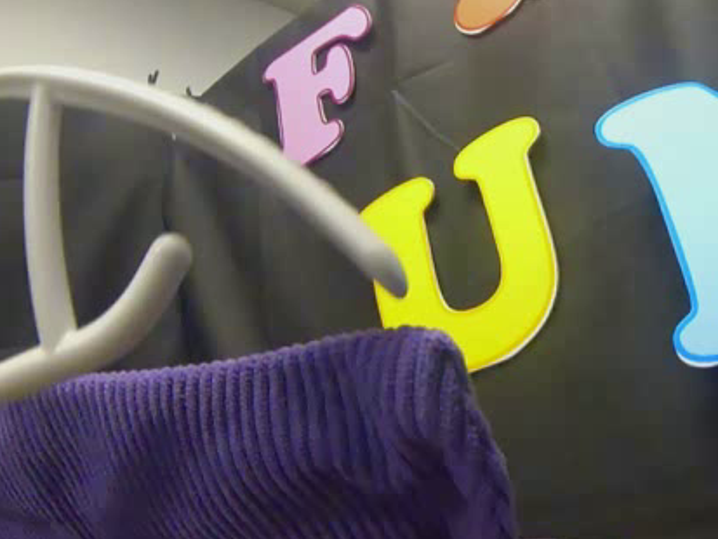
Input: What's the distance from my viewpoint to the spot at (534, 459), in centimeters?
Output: about 47.6 centimeters
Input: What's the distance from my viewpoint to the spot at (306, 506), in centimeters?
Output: about 11.3 centimeters
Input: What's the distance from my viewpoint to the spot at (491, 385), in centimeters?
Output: about 53.9 centimeters
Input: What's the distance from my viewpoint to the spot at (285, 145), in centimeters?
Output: about 99.8 centimeters
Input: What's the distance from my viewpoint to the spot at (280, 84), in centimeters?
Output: about 106.9 centimeters
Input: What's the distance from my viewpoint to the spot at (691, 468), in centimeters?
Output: about 36.3 centimeters
